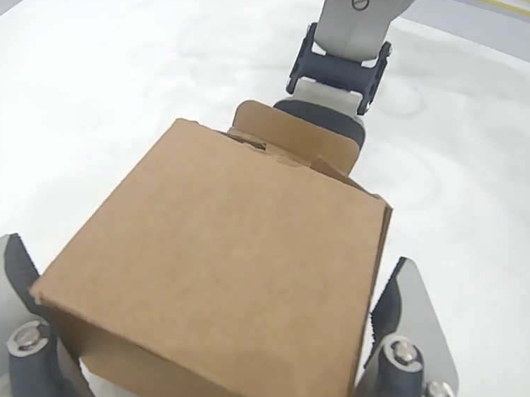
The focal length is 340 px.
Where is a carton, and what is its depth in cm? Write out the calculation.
Position in the image: (224, 262)
Opposite edges: (99, 207), (363, 335)
Size in the image = √((363 - 99)² + (335 - 207)²) = 293 px
True size ≈ 8.1 cm
Depth = focal length · true size / size in the image = 340 · 8.1 / 293 = 9.4 cm
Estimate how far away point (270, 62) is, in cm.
30.6
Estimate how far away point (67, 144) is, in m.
0.219
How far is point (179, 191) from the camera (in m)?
0.105
